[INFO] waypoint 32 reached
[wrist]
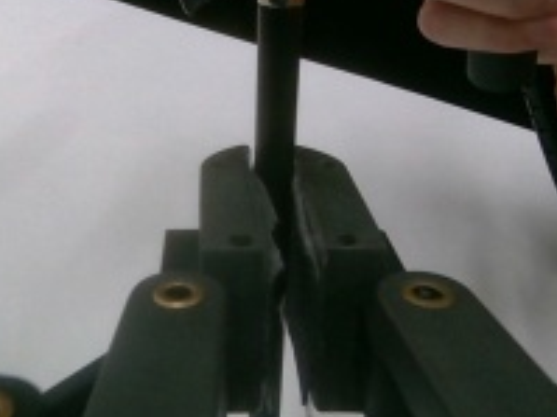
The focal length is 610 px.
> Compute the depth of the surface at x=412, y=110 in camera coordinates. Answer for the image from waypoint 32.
478 mm
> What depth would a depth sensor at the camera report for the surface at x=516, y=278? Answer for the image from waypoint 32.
339 mm
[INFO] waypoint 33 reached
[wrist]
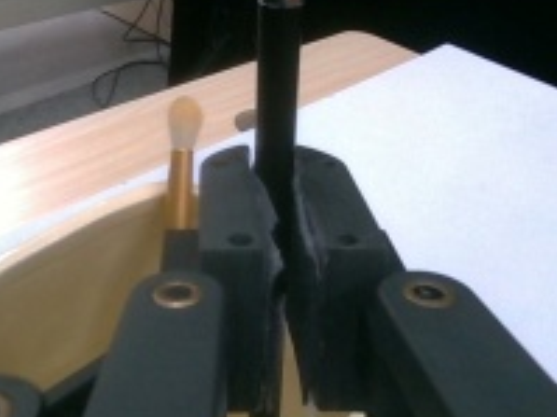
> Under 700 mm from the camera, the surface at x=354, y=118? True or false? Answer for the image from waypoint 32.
true
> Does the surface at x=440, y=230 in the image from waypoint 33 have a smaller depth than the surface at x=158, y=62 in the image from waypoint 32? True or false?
true
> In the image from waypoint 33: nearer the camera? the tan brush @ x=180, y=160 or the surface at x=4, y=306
the surface at x=4, y=306
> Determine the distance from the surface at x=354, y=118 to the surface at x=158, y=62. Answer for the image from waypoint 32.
151 mm
